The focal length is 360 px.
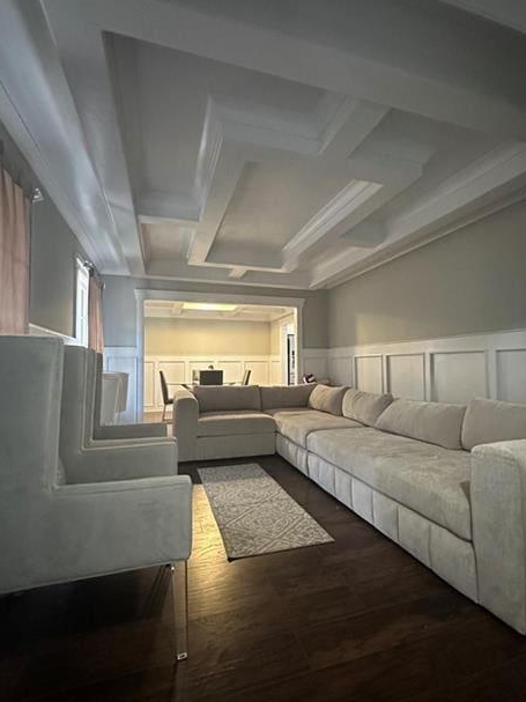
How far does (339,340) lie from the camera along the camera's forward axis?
221 inches

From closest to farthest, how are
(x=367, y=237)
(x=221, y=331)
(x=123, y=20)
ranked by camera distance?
(x=123, y=20)
(x=367, y=237)
(x=221, y=331)

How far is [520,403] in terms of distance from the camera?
2.64m

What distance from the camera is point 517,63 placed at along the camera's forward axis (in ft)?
5.27

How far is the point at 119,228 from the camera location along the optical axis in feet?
11.2

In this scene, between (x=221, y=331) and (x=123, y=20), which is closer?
(x=123, y=20)

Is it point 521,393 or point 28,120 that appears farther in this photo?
point 521,393

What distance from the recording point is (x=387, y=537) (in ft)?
6.92

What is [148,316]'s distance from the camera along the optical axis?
8.47 meters

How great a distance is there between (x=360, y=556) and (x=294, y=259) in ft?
11.6

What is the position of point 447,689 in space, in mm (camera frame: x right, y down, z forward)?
(590, 1076, 1100)

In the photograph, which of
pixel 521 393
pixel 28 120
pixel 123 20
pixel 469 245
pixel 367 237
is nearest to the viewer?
pixel 123 20

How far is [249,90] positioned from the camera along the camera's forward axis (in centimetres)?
193

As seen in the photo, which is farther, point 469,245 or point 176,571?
point 469,245

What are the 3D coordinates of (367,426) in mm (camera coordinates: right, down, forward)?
(1073, 767, 3605)

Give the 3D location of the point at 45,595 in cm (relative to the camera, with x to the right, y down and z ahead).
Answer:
(-100, 113, 170)

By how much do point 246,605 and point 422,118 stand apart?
2.75 metres

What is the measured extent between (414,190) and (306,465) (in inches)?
102

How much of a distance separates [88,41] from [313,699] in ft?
8.04

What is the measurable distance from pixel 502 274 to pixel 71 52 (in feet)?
10.0

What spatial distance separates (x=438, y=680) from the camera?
113cm

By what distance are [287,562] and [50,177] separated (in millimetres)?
3041

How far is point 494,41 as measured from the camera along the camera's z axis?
1.51m
